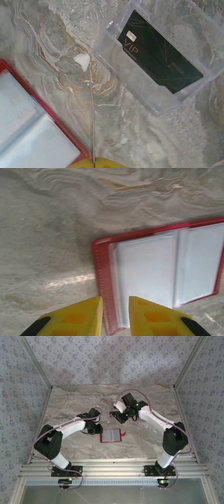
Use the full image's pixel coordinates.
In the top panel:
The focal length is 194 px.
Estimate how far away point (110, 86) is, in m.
0.227
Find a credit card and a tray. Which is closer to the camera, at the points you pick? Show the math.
Credit card: pixel (157, 52), depth ≈ 18.4 cm
Tray: pixel (211, 30), depth ≈ 22.3 cm
Compare the depths: 18.4 < 22.3
Answer: credit card
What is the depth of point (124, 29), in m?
0.199
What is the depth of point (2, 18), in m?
0.243
